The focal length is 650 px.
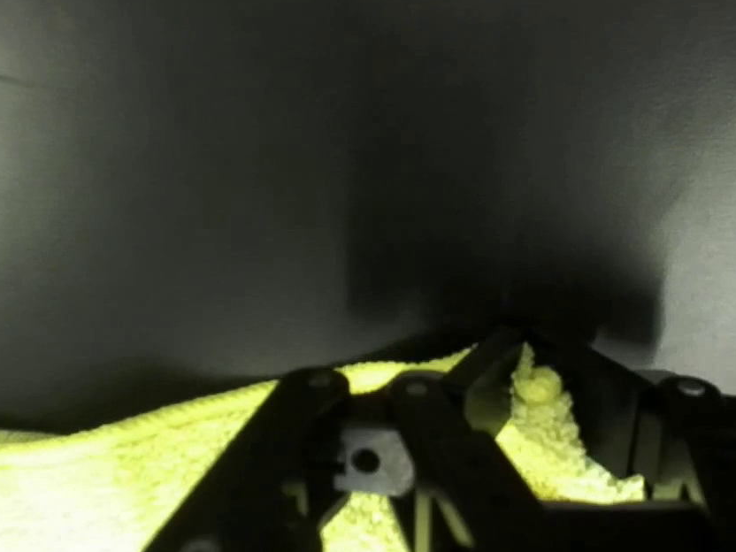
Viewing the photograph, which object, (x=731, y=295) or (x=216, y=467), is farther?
(x=731, y=295)

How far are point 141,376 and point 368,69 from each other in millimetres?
99

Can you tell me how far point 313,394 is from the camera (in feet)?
0.406

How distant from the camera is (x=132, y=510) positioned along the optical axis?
175mm

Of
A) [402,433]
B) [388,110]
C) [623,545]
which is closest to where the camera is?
[623,545]

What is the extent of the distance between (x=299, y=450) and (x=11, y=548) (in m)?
0.120

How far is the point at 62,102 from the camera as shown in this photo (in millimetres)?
156

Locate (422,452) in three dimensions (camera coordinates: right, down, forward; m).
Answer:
(0.009, 0.028, 0.104)

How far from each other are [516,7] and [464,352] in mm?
82

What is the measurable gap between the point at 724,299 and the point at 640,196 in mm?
35

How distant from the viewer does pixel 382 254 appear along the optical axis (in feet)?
0.529

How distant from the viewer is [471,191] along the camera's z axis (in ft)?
0.508

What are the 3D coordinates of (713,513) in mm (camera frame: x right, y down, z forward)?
(46, 32, 84)

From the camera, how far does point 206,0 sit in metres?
0.146

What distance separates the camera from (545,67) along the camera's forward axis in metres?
0.145

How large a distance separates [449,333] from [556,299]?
28mm

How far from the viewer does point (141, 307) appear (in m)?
0.170

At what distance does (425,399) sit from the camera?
0.120 meters

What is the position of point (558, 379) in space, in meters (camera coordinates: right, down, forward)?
(0.045, 0.024, 0.151)

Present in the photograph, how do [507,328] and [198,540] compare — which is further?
[507,328]

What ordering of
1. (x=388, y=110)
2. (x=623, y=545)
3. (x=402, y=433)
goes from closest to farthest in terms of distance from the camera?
1. (x=623, y=545)
2. (x=402, y=433)
3. (x=388, y=110)

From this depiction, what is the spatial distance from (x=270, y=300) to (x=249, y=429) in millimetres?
57

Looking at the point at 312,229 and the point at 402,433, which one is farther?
the point at 312,229
